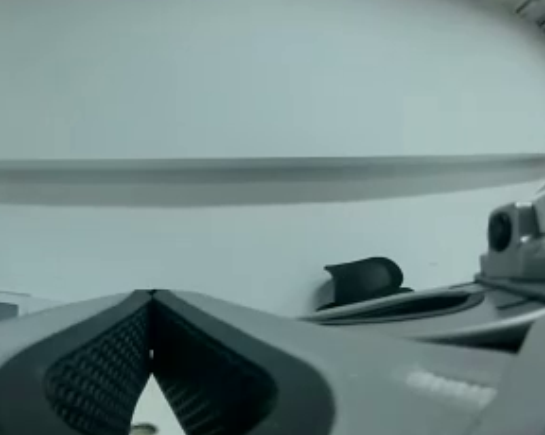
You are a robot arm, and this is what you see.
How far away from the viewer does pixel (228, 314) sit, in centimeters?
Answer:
That's 9.1 cm.
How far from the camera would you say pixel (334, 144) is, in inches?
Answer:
Its depth is about 47.7 in.
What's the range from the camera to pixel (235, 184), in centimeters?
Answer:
Approximately 120.2 cm.
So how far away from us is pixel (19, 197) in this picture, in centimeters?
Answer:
It's 85.0 cm away.
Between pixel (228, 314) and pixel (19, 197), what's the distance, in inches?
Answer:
Approximately 49.0 in.
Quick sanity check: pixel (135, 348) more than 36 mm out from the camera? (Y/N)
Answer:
Y
